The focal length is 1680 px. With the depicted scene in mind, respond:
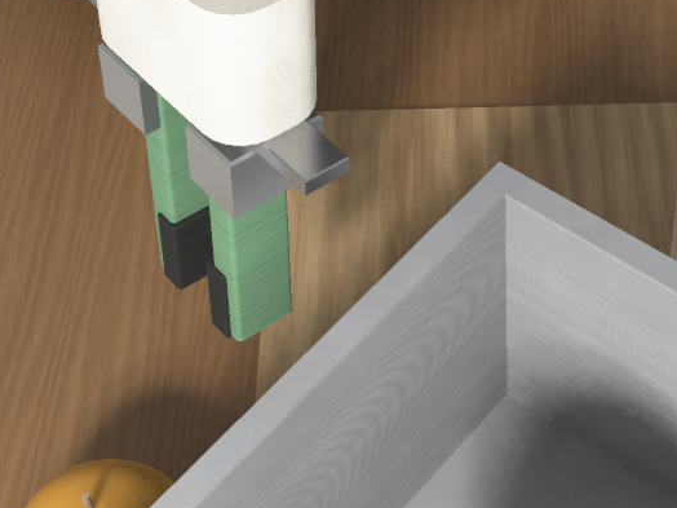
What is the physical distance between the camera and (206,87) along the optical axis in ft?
1.523

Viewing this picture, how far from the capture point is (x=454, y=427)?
60.8cm

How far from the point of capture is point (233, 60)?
0.453 metres

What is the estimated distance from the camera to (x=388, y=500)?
0.593 m

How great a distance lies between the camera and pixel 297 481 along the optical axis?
52.6cm

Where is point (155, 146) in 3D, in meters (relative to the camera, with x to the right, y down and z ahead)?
(-0.058, -0.034, 0.534)

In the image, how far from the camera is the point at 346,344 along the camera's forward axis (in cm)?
51.1

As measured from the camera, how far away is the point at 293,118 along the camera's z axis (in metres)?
0.479

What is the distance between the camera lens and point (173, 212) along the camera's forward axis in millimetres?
551

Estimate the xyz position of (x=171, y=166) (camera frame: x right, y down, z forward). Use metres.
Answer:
(-0.053, -0.028, 0.536)

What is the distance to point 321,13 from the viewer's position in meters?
0.780

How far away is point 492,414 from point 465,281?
94mm

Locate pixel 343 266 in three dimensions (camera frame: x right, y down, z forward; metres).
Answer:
(0.002, 0.005, 0.683)
